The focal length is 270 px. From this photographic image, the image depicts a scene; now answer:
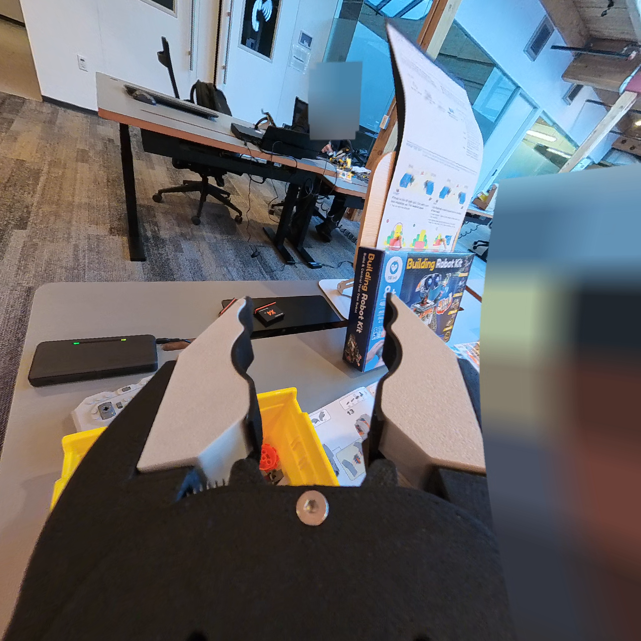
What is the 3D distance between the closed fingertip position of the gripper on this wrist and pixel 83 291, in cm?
49.1

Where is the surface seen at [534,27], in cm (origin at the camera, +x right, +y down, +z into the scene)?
(341.5, -467.7, 428.8)

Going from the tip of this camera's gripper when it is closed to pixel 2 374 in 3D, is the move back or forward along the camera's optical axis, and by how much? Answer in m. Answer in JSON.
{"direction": "forward", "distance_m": 0.790}

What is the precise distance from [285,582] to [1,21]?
704.2 cm

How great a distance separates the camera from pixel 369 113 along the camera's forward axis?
398.0 cm

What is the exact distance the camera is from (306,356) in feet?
1.69

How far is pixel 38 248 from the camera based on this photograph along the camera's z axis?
140.6 centimetres

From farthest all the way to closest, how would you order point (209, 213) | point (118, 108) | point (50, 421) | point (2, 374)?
point (209, 213)
point (118, 108)
point (2, 374)
point (50, 421)

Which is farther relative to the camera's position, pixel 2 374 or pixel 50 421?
pixel 2 374

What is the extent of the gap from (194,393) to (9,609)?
317 millimetres

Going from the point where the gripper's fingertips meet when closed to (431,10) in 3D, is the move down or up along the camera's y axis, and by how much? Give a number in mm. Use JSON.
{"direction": "up", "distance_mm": 2776}

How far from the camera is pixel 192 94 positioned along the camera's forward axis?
1.90 metres

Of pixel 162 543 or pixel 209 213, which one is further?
pixel 209 213

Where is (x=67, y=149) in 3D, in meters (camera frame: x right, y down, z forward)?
(-2.174, -1.474, 2.312)

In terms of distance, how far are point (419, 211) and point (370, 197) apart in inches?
5.61

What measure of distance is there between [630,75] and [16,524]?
8.14 meters

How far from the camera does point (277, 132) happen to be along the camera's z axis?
53.94 inches

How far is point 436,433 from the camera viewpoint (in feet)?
0.22

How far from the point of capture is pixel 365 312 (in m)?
0.47

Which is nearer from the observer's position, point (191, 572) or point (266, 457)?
point (191, 572)

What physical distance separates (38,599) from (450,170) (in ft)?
2.29

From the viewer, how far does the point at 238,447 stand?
0.230 ft

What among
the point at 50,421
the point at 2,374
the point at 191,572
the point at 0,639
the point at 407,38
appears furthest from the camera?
the point at 2,374

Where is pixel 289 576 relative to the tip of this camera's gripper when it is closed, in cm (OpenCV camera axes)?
(-0.4, 5.5, -11.0)

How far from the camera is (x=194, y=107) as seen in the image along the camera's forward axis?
149.3 cm

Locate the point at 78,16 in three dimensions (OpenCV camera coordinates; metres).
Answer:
(-2.357, -2.959, 2.621)

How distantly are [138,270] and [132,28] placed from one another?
3.19 m
